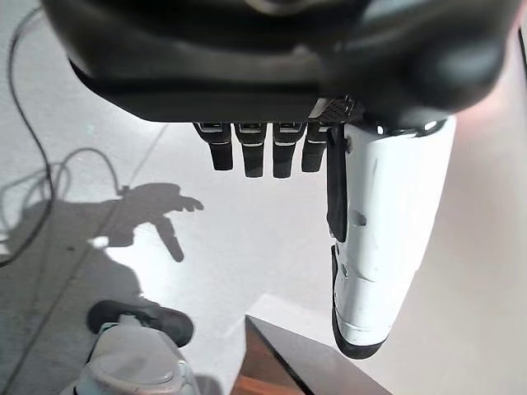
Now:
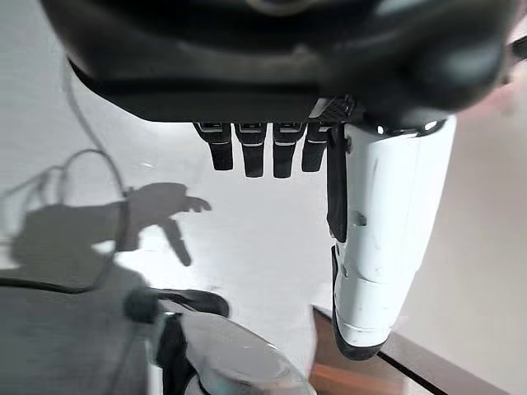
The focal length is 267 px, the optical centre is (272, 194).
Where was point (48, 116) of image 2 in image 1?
out of view
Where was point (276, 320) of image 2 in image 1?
[205, 329]
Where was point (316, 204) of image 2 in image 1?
[264, 213]
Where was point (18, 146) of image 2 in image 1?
out of view
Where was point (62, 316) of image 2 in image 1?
out of view
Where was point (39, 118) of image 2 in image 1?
out of view
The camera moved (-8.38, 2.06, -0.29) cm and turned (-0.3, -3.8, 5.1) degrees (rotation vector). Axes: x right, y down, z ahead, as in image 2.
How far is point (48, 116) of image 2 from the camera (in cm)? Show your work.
In image 1: out of view, so can't triangulate
Depth ≈ 47.5 cm
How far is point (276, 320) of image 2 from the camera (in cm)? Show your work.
In image 1: (205, 329)
Lens distortion: small
Corrected for the turn = (205, 329) rotated by (0.3, 3.8, -5.1) degrees = (236, 330)
Parallax in x = 236 − 276 = -40 px
Pixels from centre = 236 − 272 = -36 px
Depth = (focal length × move right − pixels from centre × move ahead) ÷ parallax = (267 × (-8.38) − (-36) × (-0.29)) ÷ (-40) = (-2237.46 − 10.44) ÷ (-40) = -2247.9 ÷ (-40) = 56.2 cm
